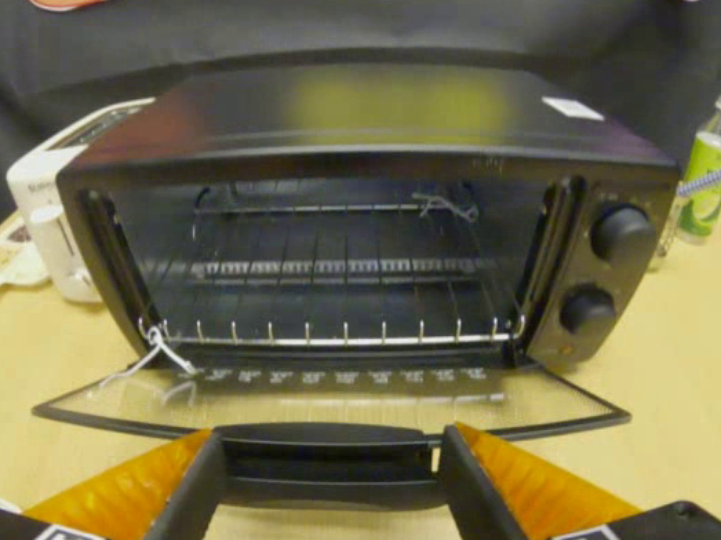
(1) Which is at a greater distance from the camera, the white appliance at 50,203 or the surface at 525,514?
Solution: The white appliance at 50,203 is the more distant one.
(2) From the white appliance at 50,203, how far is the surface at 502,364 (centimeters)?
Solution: Just about 37.6 cm.
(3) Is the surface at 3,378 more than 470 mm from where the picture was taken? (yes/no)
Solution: no
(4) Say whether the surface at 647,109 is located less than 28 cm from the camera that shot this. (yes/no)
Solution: no
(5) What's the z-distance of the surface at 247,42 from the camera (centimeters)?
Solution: Looks like 54.1 cm.
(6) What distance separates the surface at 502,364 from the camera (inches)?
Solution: It's roughly 11.6 in from the lens.
